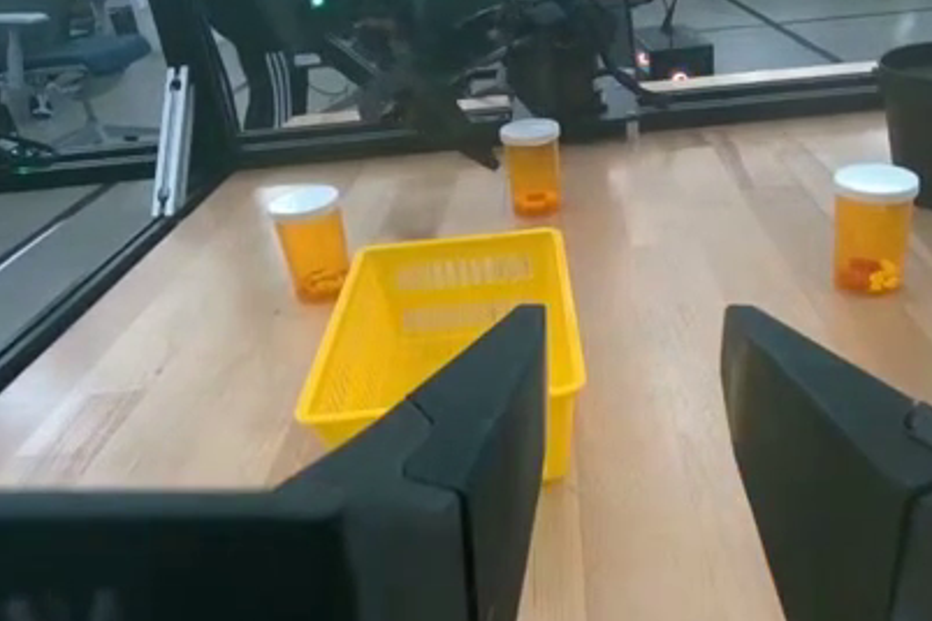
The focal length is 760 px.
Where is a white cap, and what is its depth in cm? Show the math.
Position in the image: (872, 181)
Endpoints: (835, 183), (919, 183)
Apparent size = 919 − 835 = 84 px
True size ≈ 4.5 cm
Depth = focal length × true size ÷ apparent size = 760 × 4.5 ÷ 84 = 40.7 cm
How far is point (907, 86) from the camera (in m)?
0.51
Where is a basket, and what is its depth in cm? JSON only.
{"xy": [434, 290], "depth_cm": 41.5}
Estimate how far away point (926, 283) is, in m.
0.44
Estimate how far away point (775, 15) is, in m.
4.01
